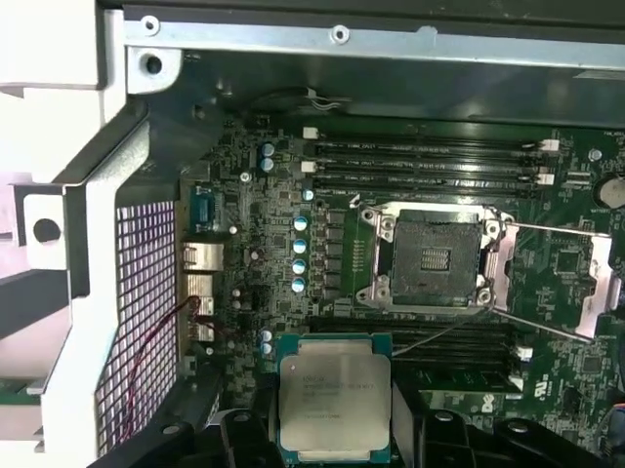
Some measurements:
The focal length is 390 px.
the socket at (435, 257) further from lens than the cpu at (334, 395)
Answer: yes
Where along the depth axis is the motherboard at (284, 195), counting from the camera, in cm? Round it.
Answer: 26 centimeters
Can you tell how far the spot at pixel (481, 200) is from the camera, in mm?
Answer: 256 millimeters
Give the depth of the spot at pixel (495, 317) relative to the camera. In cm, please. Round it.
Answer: 27 centimeters
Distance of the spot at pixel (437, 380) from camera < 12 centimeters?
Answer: no
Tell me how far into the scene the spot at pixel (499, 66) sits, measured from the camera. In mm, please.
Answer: 107 millimeters
